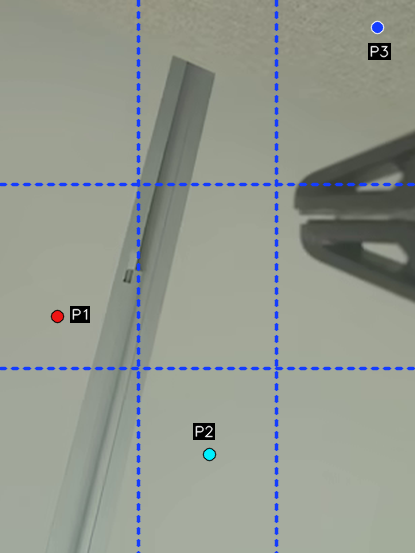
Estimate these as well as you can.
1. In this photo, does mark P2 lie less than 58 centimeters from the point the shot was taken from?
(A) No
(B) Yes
A
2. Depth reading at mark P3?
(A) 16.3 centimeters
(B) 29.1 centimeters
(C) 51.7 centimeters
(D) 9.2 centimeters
B
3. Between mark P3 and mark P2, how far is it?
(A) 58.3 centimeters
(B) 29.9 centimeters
A
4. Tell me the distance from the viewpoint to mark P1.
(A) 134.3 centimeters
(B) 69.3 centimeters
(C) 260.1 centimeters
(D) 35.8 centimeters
B
